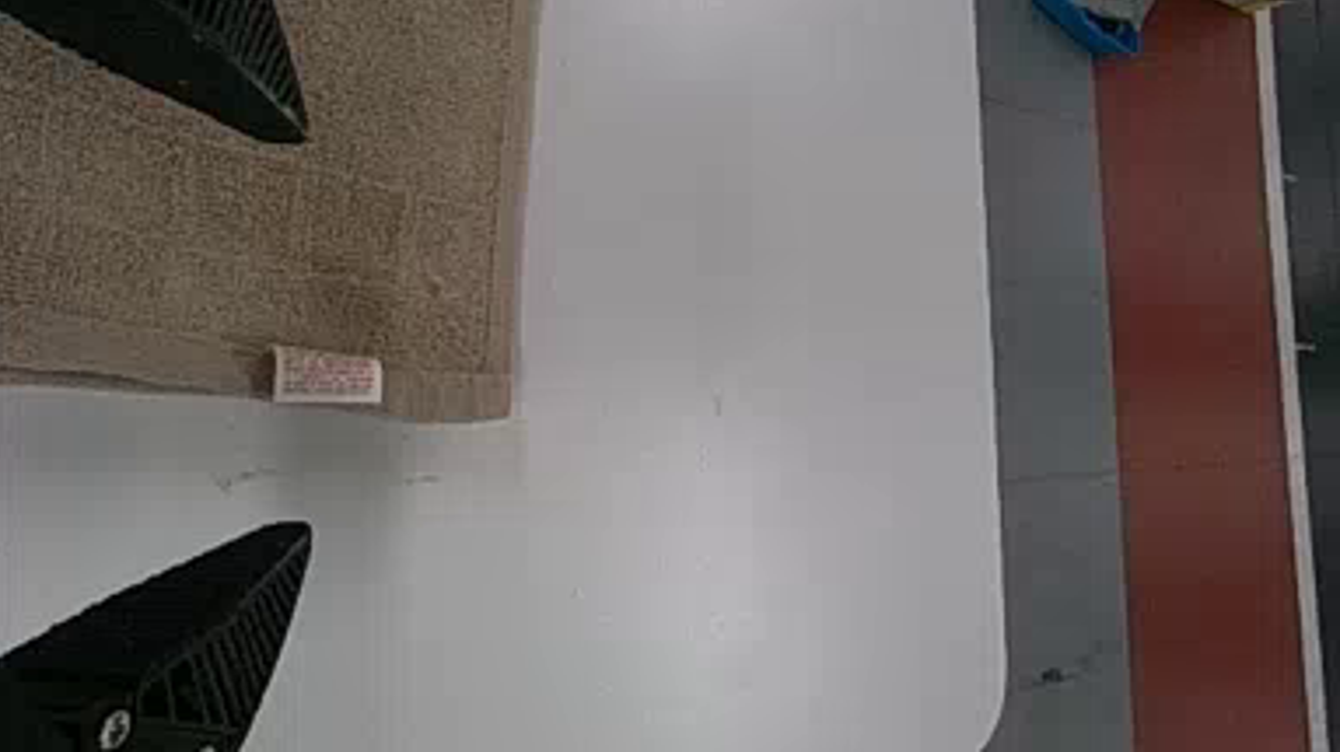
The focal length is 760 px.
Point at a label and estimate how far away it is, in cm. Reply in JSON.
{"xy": [316, 376], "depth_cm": 19.6}
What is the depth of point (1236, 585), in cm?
197.7
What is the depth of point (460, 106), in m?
0.245
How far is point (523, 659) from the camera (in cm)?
24.4
